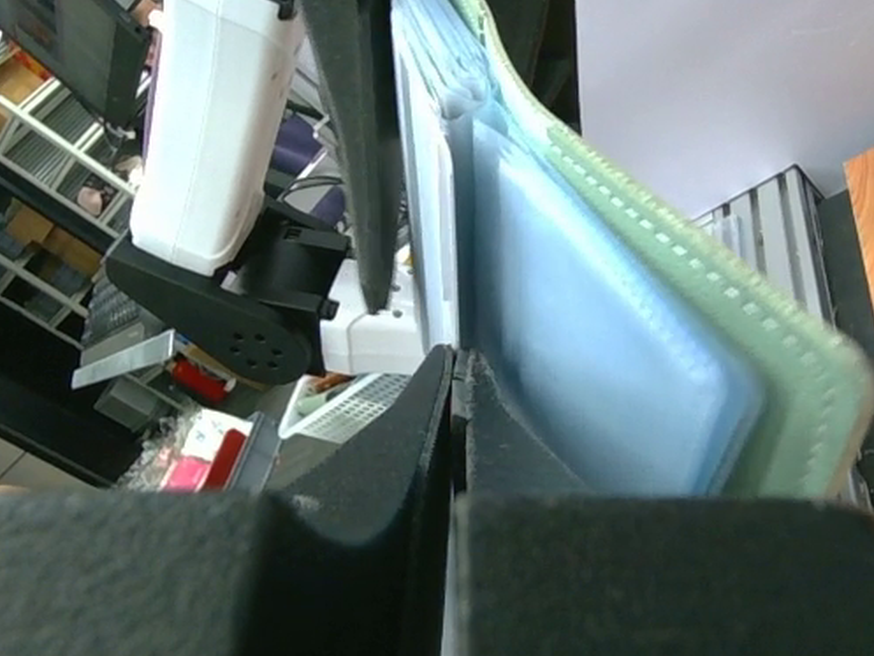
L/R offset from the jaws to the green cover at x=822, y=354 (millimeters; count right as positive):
39
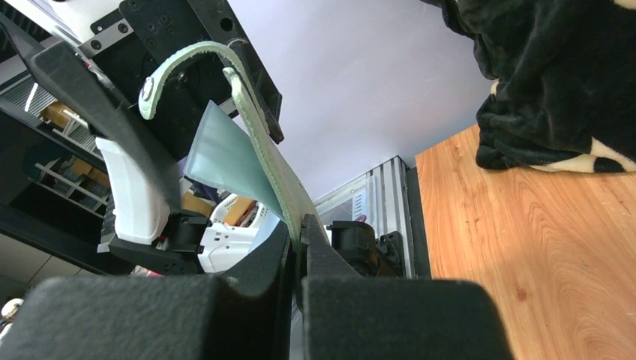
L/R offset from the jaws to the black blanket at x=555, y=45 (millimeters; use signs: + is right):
263
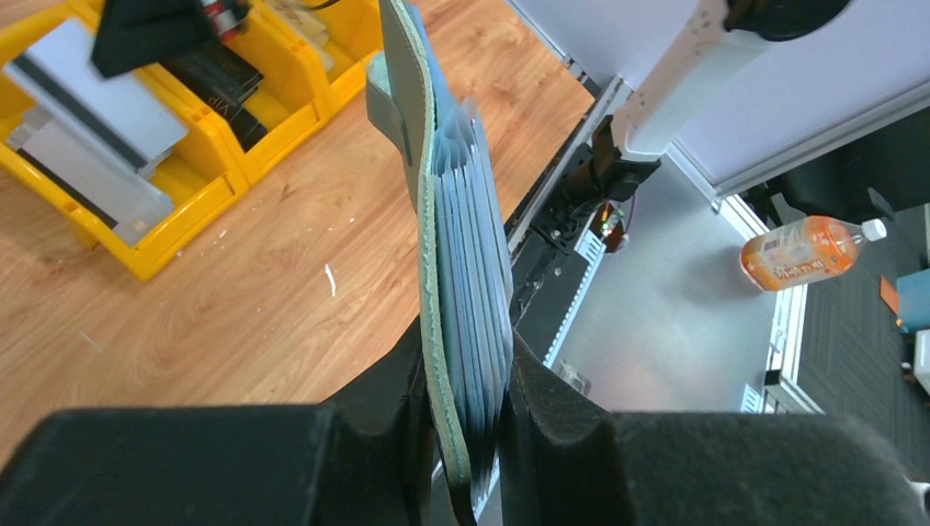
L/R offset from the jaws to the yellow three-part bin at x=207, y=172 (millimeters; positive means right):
-243
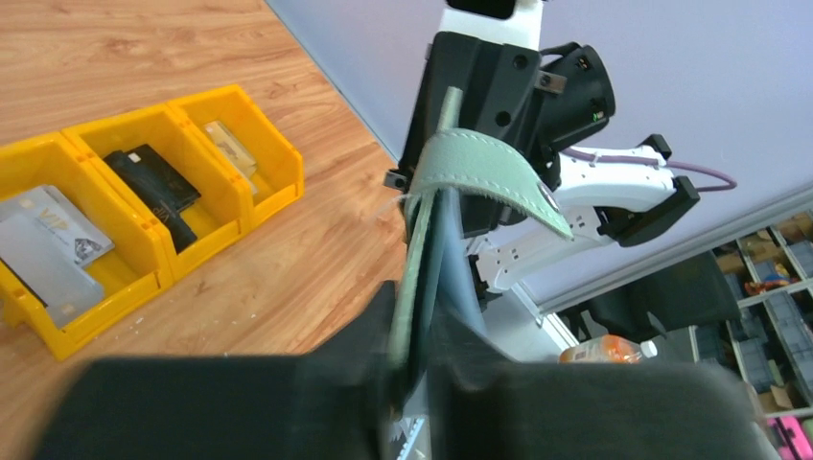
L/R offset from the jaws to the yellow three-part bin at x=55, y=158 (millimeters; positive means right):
-358
